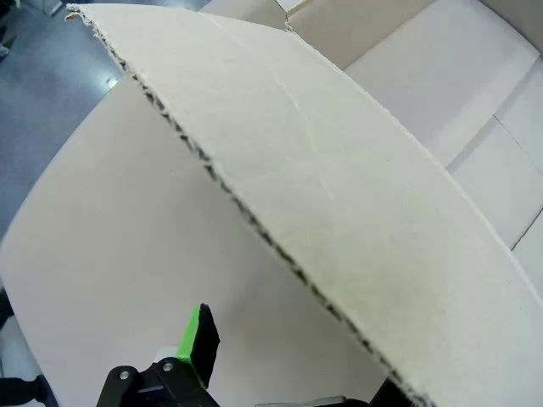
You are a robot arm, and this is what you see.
How far is the point at (76, 43) beyond the point at (134, 271) as seen from the camera? (Unit: inches) Don't use digits. -> Fifty inches
How far do you reckon the point at (104, 367) is from the point at (102, 304)? (Unit: inches) Don't use digits. -> Three inches
From where this photo was taken, how far away is the point at (127, 232)? (Unit: inches) Don't use digits. -> Eleven inches
What's the camera's distance to the point at (381, 52)? (Unit: inches) Don't use digits. -> Ten inches
depth from camera for the point at (102, 304)
(Unit: inches) Don't use digits. -> Eleven inches
